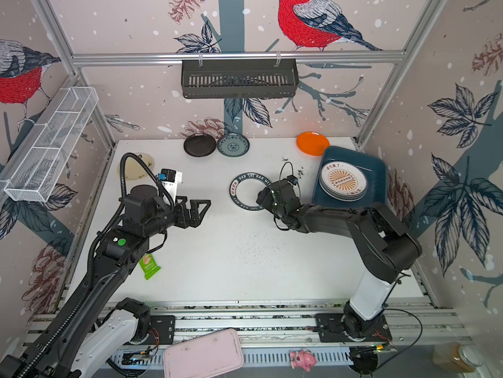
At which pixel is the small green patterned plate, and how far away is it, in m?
(231, 144), 1.211 m
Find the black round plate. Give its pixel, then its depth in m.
(198, 145), 1.302 m
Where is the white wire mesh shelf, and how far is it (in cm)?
(32, 180), 70.6 cm
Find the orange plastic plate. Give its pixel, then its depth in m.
(314, 144), 1.205 m
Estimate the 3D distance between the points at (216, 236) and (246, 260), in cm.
13.4
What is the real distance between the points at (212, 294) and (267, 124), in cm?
75.1
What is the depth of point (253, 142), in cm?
121.9
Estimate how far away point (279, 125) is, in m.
1.220
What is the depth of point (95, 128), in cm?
115.7
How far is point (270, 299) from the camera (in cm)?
80.8
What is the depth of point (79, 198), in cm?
101.9
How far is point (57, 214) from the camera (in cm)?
88.8
